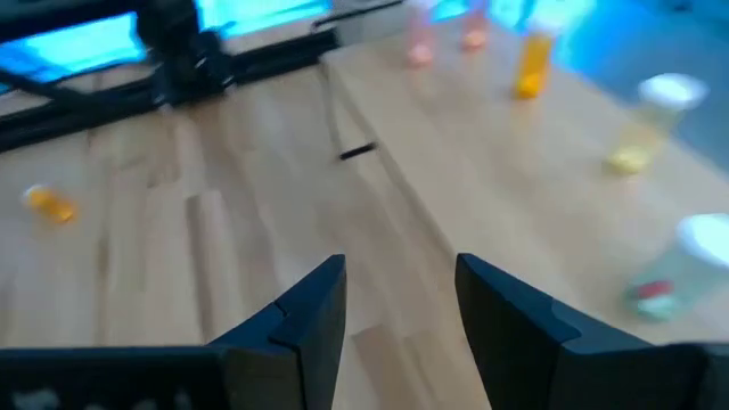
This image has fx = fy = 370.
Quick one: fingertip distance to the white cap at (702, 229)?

13.7 centimeters

